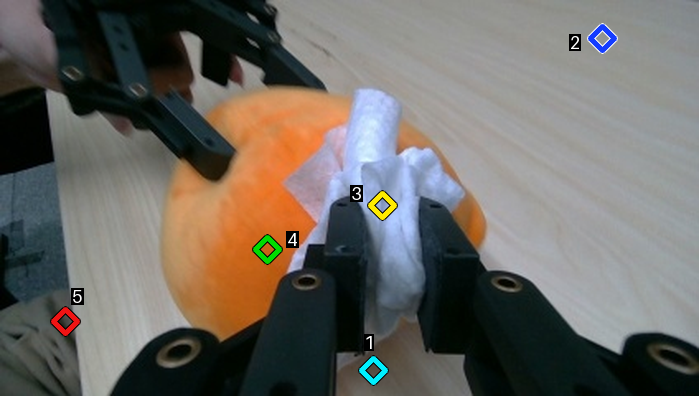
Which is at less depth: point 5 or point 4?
Point 4

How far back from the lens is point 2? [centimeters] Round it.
33 cm

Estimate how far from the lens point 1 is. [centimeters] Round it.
16 cm

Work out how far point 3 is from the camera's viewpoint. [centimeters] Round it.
9 cm

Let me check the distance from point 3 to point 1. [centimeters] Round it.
10 cm

